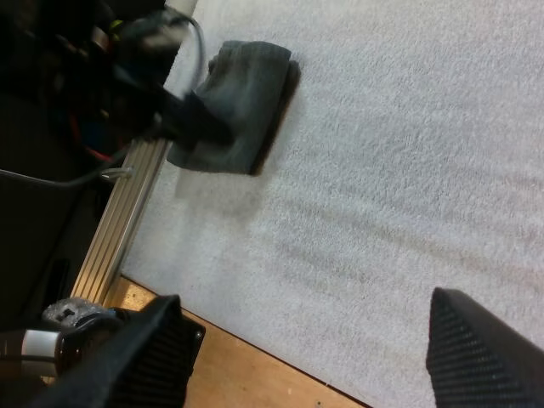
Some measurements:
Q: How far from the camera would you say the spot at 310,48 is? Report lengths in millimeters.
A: 511 mm
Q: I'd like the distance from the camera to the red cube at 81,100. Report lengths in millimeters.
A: I don't see the red cube anywhere in the frame.
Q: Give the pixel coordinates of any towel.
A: 246,93
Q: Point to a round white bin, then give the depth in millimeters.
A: I don't see a round white bin.
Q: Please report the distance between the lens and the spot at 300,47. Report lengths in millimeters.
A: 522 mm
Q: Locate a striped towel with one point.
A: This image doesn't seem to have a striped towel in it.
